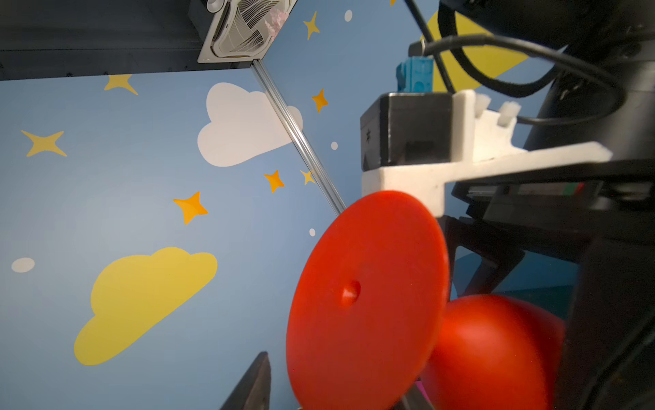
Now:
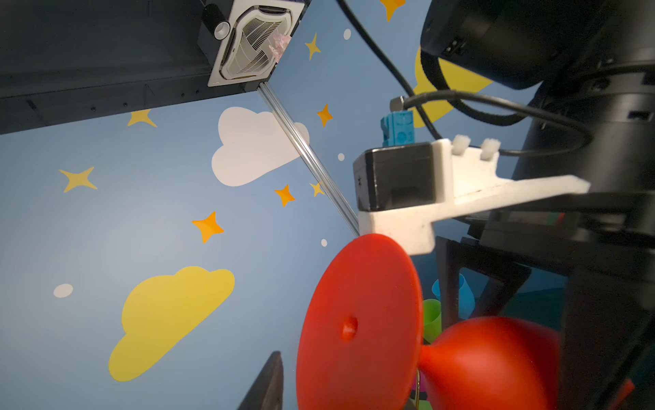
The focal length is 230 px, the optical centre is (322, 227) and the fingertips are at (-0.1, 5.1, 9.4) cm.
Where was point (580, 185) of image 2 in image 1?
[602, 153]
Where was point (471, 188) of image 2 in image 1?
[485, 154]
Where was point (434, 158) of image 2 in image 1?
[454, 111]
